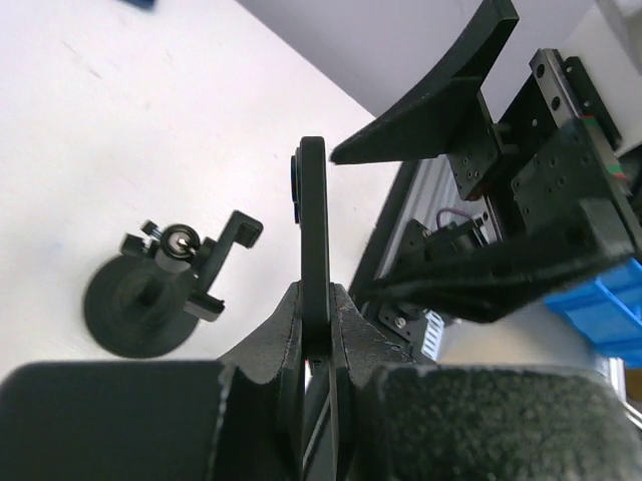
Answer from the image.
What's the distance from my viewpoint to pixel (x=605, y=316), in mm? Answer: It's roughly 718 millimetres from the lens.
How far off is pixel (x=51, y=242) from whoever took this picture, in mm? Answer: Its depth is about 380 millimetres.
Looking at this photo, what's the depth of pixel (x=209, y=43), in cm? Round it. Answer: Roughly 58 centimetres from the viewpoint.
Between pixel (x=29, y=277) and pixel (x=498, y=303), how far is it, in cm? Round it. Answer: That's roughly 40 centimetres.
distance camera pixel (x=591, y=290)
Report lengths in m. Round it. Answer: Roughly 0.68 metres.
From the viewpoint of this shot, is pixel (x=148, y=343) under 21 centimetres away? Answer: Nope.
